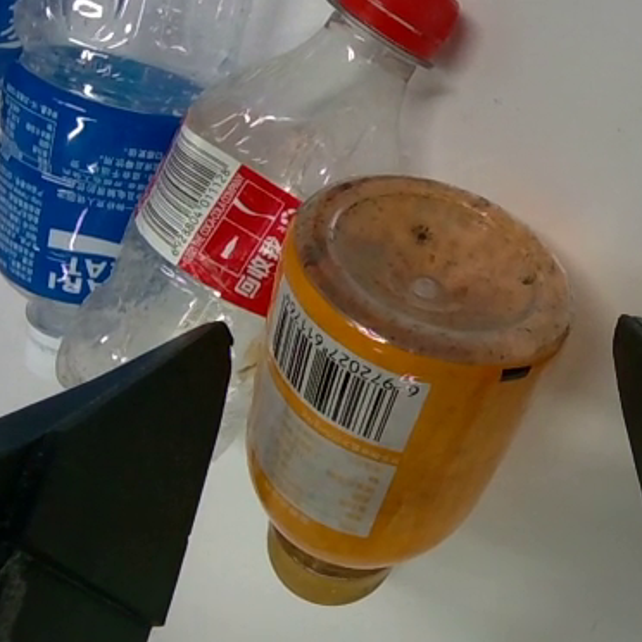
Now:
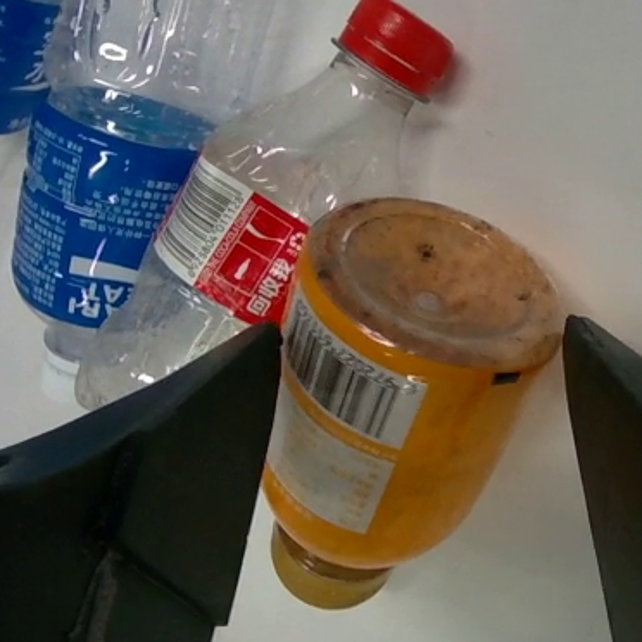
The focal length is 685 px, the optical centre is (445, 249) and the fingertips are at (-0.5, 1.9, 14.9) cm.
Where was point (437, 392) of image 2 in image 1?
[440, 393]
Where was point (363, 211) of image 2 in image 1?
[352, 192]
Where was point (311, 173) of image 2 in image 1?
[304, 143]
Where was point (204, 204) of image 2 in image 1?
[187, 177]
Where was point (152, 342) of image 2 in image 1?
[134, 323]
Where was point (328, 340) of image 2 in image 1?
[319, 339]
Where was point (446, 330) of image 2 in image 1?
[446, 322]
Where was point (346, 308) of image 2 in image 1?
[335, 301]
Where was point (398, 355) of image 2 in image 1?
[394, 353]
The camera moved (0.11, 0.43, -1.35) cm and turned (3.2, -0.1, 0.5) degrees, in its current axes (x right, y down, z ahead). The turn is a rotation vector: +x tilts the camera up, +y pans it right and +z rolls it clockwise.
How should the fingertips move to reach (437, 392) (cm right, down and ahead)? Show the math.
In image 1: (440, 393)
Lens distortion: small
Without the rotation = (440, 393) rotated by (-3.2, 0.1, -0.5) degrees = (443, 433)
Shift in y = 433 − 392 = 41 px
Pixels from centre = 433 − 249 = 184 px
Depth = (focal length × move down − pixels from centre × move ahead) / shift = (685 × 0.43 − 184 × (-1.35)) / 41 = (294.55 − (-248.4)) / 41 = 542.95 / 41 = 13.2 cm
Right of the camera = (x − centre x) × depth / focal length = (437 − 445) × 13.2 / 685 = -0.2 cm
Down from the camera = (y − centre y) × depth / focal length = (392 − 249) × 13.2 / 685 = 2.8 cm
Offset = (right, down, depth) − fingertips = (-0.2, 2.8, 13.2) − (-0.5, 1.9, 14.9) = (0.3, 0.9, -1.7) cm
Between the fingers? yes
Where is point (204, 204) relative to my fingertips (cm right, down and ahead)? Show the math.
In image 1: (187, 177)
Lens distortion: small
Without the rotation = (187, 177) rotated by (-3.2, 0.1, -0.5) degrees = (189, 218)
Shift in x = 189 − 204 = -15 px
Pixels from centre = 189 − 445 = -256 px
Depth = (focal length × move right − pixels from centre × move ahead) / shift = (685 × 0.11 − (-256) × (-1.35)) / (-15) = (75.35 − 345.6) / (-15) = -270.25 / (-15) = 18.0 cm
Right of the camera = (x − centre x) × depth / focal length = (204 − 445) × 18.0 / 685 = -6.3 cm
Down from the camera = (y − centre y) × depth / focal length = (204 − 249) × 18.0 / 685 = -1.2 cm
Offset = (right, down, depth) − fingertips = (-6.3, -1.2, 18.0) − (-0.5, 1.9, 14.9) = (-5.8, -3.1, 3.1) cm
Between the fingers? no
